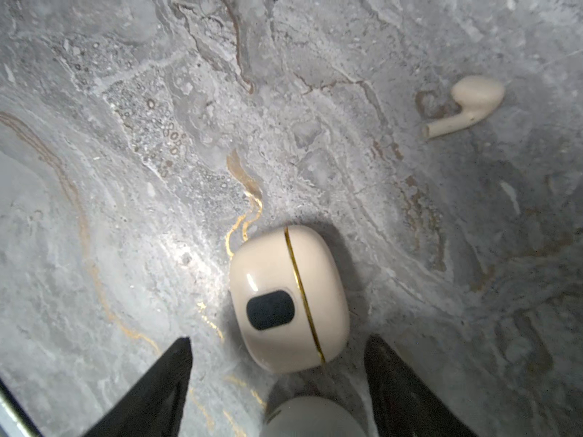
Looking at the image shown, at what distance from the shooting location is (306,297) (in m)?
0.093

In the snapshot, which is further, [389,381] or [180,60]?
[180,60]

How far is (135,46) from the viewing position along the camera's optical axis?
0.407ft

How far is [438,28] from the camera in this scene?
0.375 feet

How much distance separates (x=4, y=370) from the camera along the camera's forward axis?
0.414 feet

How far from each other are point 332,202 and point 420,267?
0.048m

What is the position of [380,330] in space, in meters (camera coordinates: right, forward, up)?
(0.041, 0.114, -0.047)

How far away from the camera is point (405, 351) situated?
0.114 m

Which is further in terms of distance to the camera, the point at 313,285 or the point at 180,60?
the point at 180,60

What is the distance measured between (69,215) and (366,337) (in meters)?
0.162

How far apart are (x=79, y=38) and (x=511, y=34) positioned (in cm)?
21.6

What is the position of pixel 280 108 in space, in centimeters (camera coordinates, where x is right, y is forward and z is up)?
(-0.6, 11.9, 5.0)

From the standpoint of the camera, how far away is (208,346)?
11.9 cm

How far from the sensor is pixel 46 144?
0.127 metres

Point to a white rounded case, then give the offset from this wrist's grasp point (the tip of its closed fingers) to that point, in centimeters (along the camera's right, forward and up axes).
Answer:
[311,416], offset (1.2, 0.3, -2.5)

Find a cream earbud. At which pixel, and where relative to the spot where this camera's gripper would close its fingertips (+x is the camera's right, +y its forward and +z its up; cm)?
(470,105), offset (8.0, 1.0, 9.4)

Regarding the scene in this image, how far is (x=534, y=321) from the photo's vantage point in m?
0.110

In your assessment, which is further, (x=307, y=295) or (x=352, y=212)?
(x=352, y=212)

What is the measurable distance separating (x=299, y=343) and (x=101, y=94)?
15.3 cm
